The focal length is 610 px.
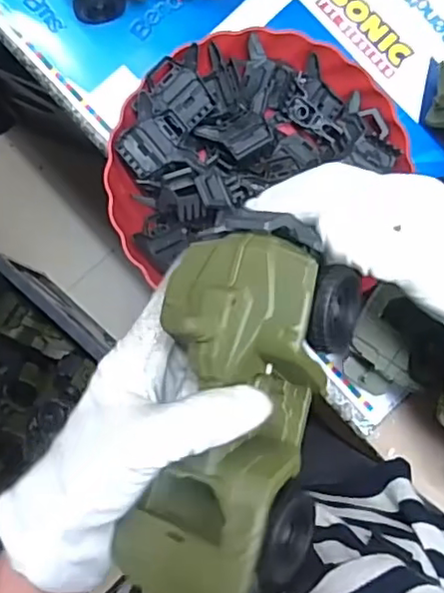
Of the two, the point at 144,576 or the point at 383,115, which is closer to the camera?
the point at 144,576

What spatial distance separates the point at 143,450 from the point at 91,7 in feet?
1.346

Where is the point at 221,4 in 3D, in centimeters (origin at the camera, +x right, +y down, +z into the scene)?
(-0.1, -26.7, 55.4)

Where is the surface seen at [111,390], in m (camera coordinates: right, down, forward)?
(-0.055, 0.047, 0.301)

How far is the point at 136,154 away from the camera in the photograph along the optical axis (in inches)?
19.31

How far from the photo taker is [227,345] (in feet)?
0.914

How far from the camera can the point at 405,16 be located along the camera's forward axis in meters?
0.563

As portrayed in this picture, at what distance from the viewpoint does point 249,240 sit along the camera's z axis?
294mm

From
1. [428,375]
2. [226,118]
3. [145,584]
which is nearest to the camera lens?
[145,584]

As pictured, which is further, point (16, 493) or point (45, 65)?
point (45, 65)

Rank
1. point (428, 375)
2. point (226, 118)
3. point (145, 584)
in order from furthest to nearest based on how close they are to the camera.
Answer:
point (226, 118)
point (428, 375)
point (145, 584)

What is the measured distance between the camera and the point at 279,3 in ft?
1.820

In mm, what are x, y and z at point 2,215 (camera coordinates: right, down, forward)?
(-467, -173, 1278)

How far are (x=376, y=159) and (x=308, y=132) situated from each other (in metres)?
0.069

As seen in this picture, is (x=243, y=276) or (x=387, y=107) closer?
(x=243, y=276)

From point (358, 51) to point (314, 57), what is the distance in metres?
0.066

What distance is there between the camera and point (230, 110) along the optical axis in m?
0.518

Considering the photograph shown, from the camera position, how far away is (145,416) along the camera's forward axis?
282mm

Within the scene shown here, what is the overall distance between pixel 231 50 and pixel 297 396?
32.9 cm

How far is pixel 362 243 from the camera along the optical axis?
11.76 inches

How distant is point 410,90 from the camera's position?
557 millimetres

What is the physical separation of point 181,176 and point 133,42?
0.518ft

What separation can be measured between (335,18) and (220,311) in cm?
40.0
